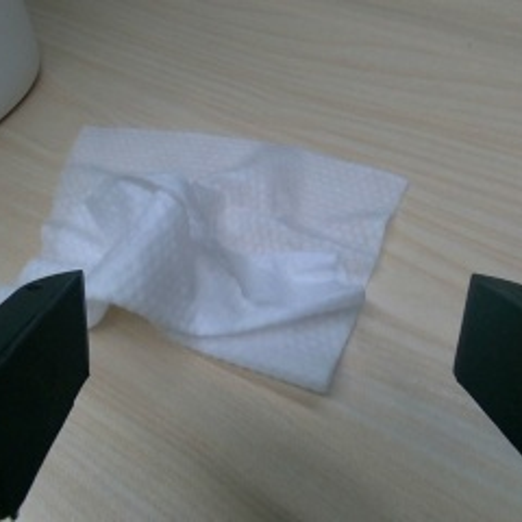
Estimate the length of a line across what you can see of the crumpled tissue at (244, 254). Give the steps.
Actual size ~ 12.3 cm
Endpoints: (52, 208), (365, 283)
Apparent size = sqrt((365 - 52)**2 + (283 - 208)**2) = 322 px
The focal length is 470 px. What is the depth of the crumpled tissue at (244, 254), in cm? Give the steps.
Depth = focal length * actual size / apparent size = 470 * 12.3 / 322 = 18.0 cm
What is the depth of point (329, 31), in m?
0.246
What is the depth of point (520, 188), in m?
0.182
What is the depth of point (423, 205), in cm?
18.0
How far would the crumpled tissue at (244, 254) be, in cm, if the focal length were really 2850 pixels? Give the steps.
Depth = focal length * actual size / apparent size = 2850 * 12.3 / 322 = 108.9 cm
